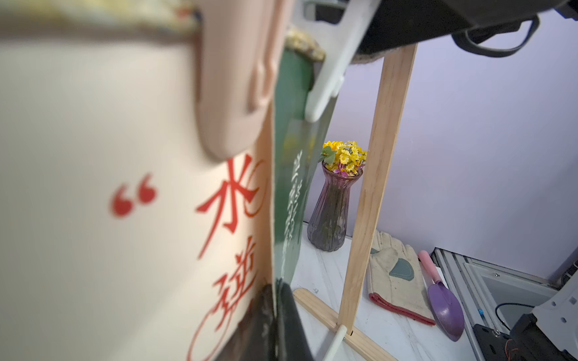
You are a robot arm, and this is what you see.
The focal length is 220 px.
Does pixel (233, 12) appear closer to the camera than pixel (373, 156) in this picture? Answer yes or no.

yes

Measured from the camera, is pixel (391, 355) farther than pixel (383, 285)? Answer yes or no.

no

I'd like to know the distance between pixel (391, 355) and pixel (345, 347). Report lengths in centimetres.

About 7.6 centimeters apart.

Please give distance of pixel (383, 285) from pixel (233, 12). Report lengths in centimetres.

Somewhere around 59.0 centimeters.

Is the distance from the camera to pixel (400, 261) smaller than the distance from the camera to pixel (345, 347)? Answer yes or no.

no

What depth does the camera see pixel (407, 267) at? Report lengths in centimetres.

Depth: 58.7 centimeters.

